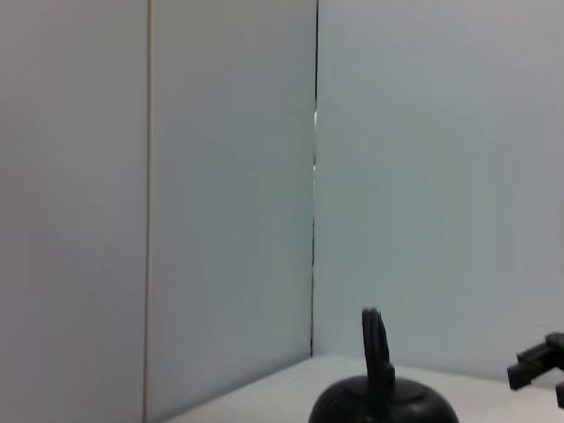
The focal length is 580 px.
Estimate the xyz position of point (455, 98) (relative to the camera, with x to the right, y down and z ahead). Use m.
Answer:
(0.257, -0.168, 0.870)

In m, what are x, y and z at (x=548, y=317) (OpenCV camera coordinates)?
(0.372, 0.149, 0.819)

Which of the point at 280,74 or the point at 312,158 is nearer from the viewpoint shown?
the point at 280,74

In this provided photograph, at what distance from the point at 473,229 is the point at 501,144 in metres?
0.130

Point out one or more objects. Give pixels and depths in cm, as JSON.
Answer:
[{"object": "teapot", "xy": [385, 420], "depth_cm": 45.5}]

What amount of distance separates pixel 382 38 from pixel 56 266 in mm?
627

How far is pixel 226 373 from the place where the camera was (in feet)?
2.530

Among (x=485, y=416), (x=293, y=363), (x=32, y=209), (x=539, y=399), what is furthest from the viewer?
(x=293, y=363)

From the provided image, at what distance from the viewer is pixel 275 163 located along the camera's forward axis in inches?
34.25

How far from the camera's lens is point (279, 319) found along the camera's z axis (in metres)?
0.888

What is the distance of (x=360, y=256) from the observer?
94.8 centimetres

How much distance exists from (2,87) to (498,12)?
0.672 meters

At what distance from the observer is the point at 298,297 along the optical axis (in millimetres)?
942

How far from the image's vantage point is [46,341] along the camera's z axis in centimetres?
53.1

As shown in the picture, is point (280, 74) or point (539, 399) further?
point (280, 74)

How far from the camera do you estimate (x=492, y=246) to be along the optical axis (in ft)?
2.790

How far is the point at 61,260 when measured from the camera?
0.542 meters

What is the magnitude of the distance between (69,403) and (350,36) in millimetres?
692
